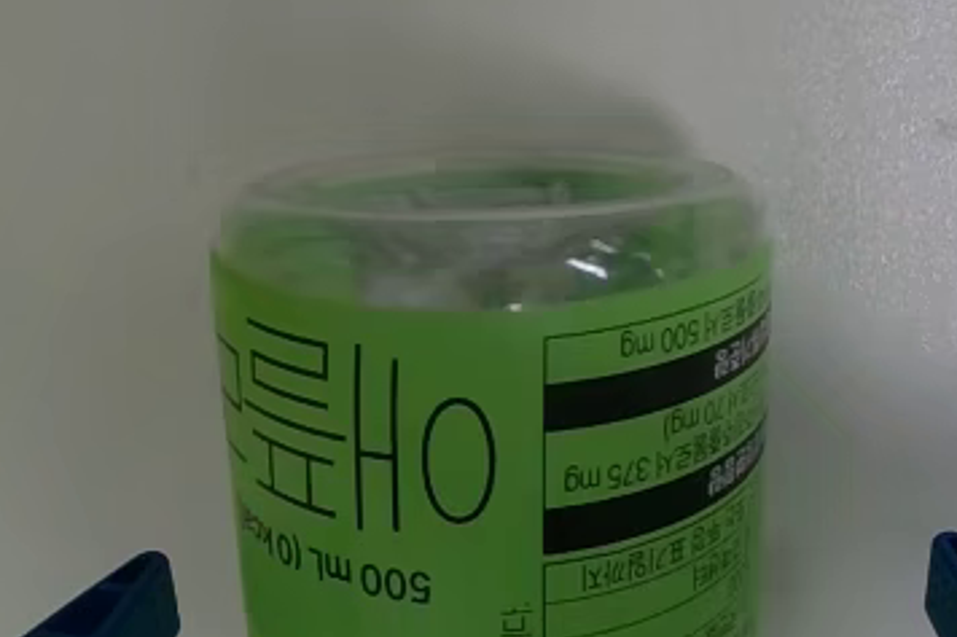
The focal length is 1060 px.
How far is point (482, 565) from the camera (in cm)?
10.0
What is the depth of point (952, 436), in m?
0.150
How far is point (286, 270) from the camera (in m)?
0.103
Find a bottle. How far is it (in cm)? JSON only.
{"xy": [495, 616], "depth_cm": 10.1}
